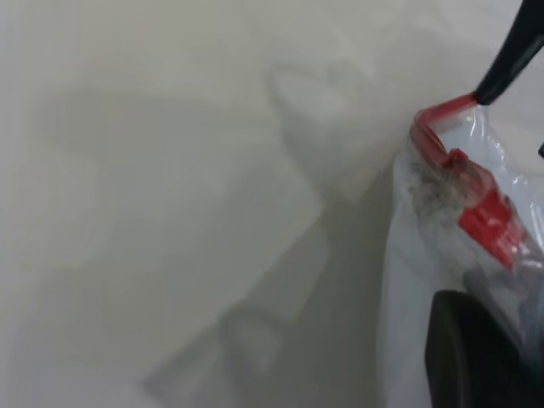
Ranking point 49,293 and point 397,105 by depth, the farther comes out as point 397,105.
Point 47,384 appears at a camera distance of 17.7 cm.
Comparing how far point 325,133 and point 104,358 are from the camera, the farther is point 325,133.
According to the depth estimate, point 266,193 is 24.5 cm from the camera.
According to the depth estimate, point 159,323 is 19.8 cm from the camera.
